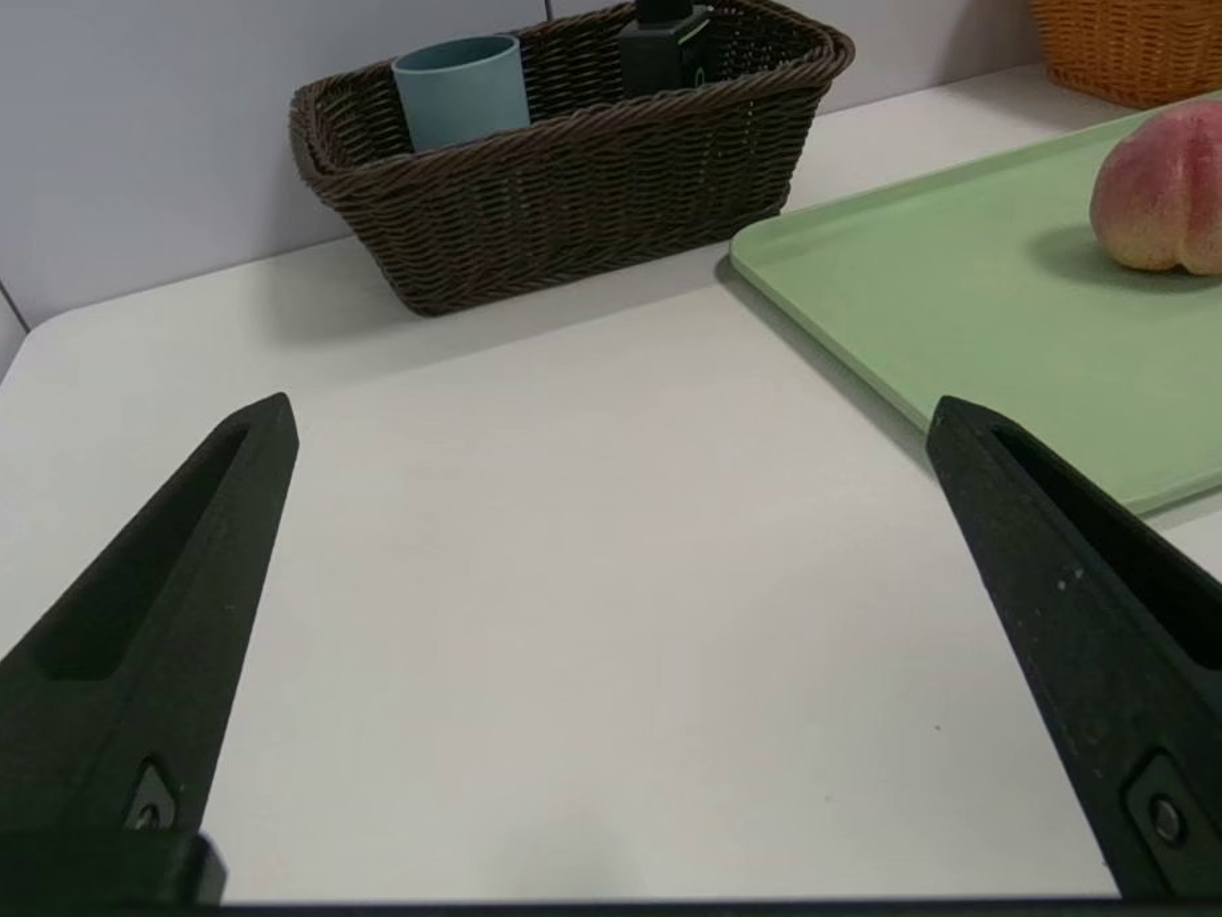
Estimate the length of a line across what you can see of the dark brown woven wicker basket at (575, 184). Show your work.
Actual size ≈ 26.0 cm
Edge pixels: (331, 208), (830, 85)
Apparent size = √((830 - 331)² + (208 - 85)²) = 514 px
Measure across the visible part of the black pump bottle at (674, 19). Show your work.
Actual size ≈ 4.8 cm
Edge pixels: (626, 27), (709, 14)
Apparent size = √((709 - 626)² + (27 - 14)²) = 84 px
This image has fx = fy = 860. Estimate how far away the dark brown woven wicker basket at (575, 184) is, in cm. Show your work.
Depth = focal length · actual size / apparent size = 860 · 26.0 / 514 = 43.5 cm
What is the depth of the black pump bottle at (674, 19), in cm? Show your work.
Depth = focal length · actual size / apparent size = 860 · 4.8 / 84 = 49.1 cm
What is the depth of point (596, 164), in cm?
44.1
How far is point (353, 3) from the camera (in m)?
0.540
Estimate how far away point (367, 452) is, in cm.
40.0
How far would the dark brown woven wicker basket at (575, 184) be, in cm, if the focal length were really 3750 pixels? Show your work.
Depth = focal length · actual size / apparent size = 3750 · 26.0 / 514 = 189.7 cm
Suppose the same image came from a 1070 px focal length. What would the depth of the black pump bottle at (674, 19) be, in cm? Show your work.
Depth = focal length · actual size / apparent size = 1070 · 4.8 / 84 = 61.1 cm
